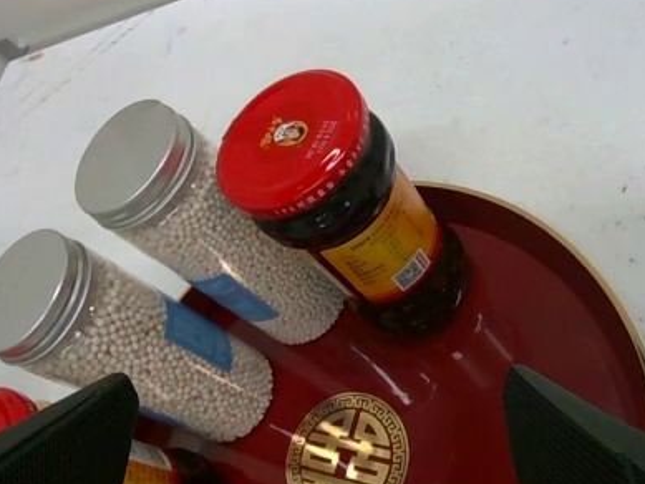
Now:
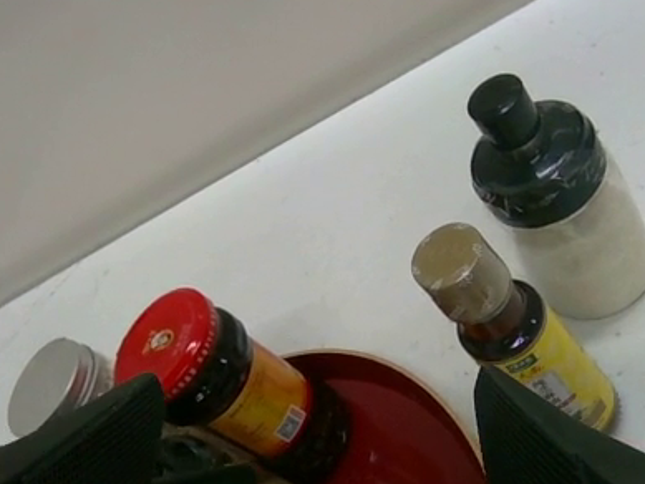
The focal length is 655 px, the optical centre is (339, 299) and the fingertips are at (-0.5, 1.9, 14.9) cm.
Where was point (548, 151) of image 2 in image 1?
out of view
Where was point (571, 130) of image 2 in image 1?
out of view
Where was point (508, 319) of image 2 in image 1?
out of view
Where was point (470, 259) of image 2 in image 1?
out of view
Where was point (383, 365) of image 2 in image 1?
[535, 226]
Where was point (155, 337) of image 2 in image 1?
[280, 127]
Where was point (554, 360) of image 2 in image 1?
out of view
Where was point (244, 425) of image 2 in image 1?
[363, 261]
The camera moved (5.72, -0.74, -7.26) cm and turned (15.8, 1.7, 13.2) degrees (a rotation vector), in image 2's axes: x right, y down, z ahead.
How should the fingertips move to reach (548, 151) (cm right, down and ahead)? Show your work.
Same point in image 1: out of view, so can't triangulate
Estimated depth ≈ 27.7 cm
Right of the camera = (x − centre x) × depth / focal length = (548 − 339) × 27.7 / 655 = 8.8 cm
Down from the camera = (y − centre y) × depth / focal length = (151 − 299) × 27.7 / 655 = -6.3 cm
From the fingertips = (right, down, depth) − fingertips = (8.8, -6.3, 27.7) − (-0.5, 1.9, 14.9) = (9.3, -8.2, 12.8) cm
Between the fingers? no
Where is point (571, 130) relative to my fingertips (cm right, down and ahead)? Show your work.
Same point in image 1: out of view, so can't triangulate
Estimated depth ≈ 27.8 cm
Right of the camera = (x − centre x) × depth / focal length = (571 − 339) × 27.8 / 655 = 9.8 cm
Down from the camera = (y − centre y) × depth / focal length = (130 − 299) × 27.8 / 655 = -7.2 cm
From the fingertips = (right, down, depth) − fingertips = (9.8, -7.2, 27.8) − (-0.5, 1.9, 14.9) = (10.3, -9.1, 12.9) cm
Between the fingers? no
